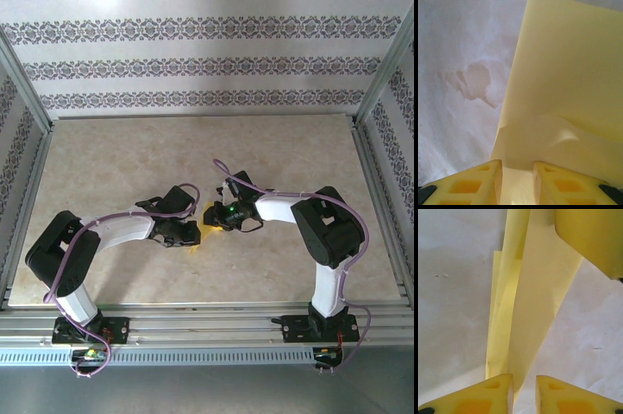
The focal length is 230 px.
in-plane offset from the gripper's centerline to the paper at [532, 307] - 0.4 centimetres right / 2.3 centimetres up
fingertips to the paper at [532, 307] along approach axis - 2.6 centimetres
